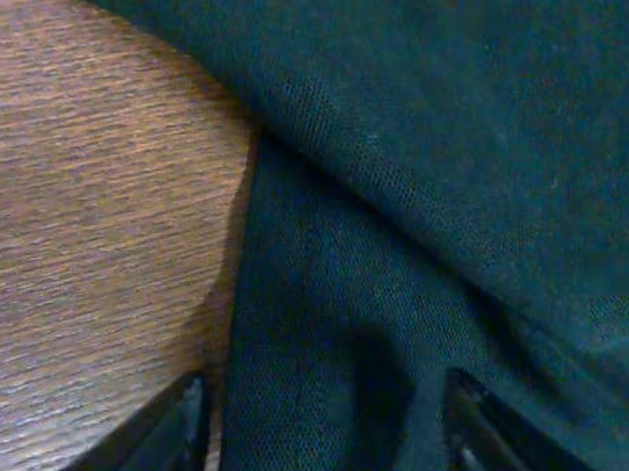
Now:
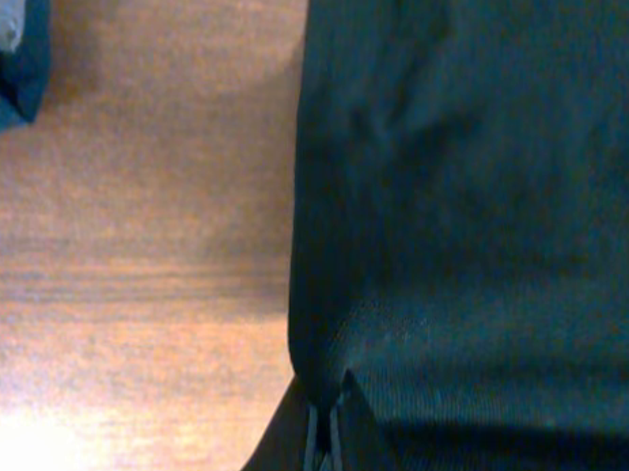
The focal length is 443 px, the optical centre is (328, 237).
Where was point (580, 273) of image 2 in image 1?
out of view
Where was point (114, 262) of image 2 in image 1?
out of view
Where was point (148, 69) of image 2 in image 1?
out of view
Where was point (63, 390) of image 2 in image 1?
out of view
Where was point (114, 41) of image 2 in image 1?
out of view
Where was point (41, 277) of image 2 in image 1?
out of view
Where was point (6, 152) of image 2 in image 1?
out of view
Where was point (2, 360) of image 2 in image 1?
out of view
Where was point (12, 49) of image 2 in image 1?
out of view
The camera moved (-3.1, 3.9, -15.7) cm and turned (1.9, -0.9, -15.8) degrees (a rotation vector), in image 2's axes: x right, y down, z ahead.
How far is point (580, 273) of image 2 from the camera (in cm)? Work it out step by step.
Match in image 1: out of view, so can't triangulate
Depth ≈ 26.3 cm
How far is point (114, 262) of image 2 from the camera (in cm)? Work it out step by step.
Match in image 1: out of view, so can't triangulate
Depth ≈ 23.6 cm
